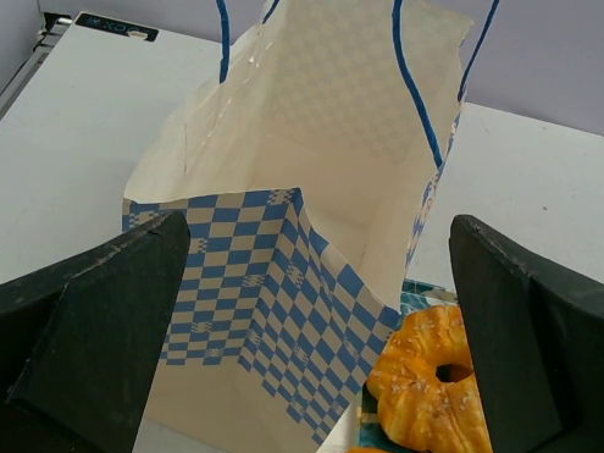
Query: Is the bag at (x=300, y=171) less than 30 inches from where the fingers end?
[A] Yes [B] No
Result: A
